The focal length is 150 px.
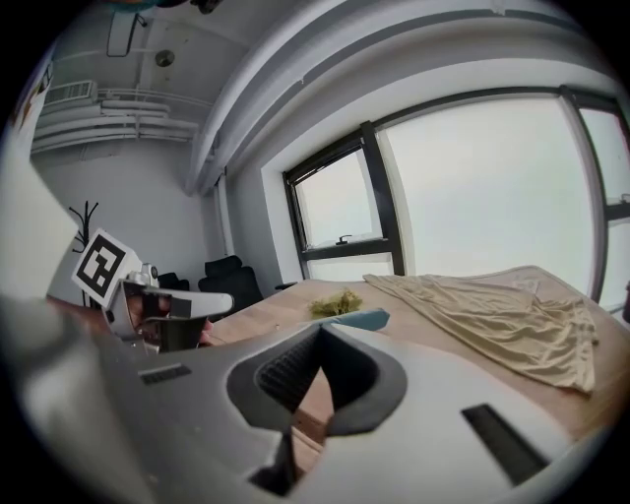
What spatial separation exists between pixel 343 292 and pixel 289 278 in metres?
0.903

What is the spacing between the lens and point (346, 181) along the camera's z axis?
1.149 m

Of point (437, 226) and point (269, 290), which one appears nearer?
point (437, 226)

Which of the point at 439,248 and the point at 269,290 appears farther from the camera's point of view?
the point at 269,290

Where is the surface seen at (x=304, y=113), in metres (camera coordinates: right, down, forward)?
(-0.100, -0.982, 0.849)

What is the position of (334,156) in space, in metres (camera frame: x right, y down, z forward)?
(0.129, -0.769, 1.099)

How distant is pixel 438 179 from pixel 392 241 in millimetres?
518

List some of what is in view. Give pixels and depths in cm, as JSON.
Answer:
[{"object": "umbrella", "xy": [363, 318], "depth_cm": 35.6}]

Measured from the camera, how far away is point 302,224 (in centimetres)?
147.7

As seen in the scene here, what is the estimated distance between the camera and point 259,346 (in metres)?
0.066

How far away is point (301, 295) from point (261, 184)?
1076 mm

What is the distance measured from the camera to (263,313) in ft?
2.149

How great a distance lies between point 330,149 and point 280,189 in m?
0.612

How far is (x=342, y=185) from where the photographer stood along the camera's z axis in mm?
1178

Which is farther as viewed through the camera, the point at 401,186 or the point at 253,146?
the point at 253,146

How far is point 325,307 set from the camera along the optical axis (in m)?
0.522

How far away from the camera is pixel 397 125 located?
2.654 feet

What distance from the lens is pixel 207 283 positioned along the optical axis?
1036 millimetres
